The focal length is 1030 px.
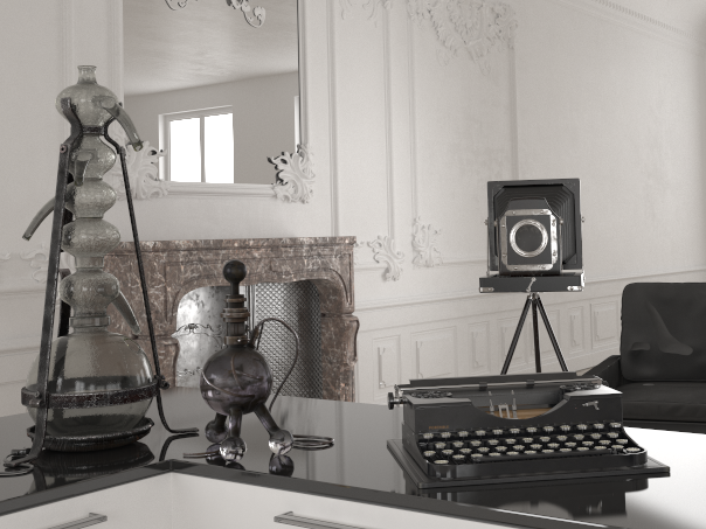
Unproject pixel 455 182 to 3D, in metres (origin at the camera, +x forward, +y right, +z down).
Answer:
(7.65, 0.76, -0.61)

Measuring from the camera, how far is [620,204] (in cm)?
993

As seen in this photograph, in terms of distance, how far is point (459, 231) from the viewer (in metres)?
7.70

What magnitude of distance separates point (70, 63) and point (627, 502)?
425cm

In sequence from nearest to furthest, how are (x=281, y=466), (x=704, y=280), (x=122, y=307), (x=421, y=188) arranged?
(x=281, y=466), (x=122, y=307), (x=421, y=188), (x=704, y=280)

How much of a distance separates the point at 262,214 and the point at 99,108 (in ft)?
14.0

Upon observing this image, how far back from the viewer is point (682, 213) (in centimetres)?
1120

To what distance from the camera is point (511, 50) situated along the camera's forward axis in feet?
27.2

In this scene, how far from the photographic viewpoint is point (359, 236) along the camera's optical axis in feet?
22.2

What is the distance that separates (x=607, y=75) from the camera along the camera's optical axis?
9.75 meters

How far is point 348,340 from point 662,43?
6581 millimetres

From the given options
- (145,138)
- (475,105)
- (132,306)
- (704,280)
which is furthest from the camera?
(704,280)

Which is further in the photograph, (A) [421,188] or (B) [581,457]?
(A) [421,188]

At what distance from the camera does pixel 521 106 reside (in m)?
8.45

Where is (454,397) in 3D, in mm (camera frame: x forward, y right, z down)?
(1670, 163, 213)

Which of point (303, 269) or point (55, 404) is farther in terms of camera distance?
point (303, 269)

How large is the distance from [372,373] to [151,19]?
8.95 ft

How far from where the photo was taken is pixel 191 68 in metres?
5.62

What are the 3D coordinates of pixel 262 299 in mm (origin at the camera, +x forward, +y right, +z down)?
(6079, -524, 200)

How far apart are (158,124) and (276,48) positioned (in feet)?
3.46

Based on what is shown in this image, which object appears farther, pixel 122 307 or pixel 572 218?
pixel 572 218

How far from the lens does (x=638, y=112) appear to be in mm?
10329

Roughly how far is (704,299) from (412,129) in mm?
2771
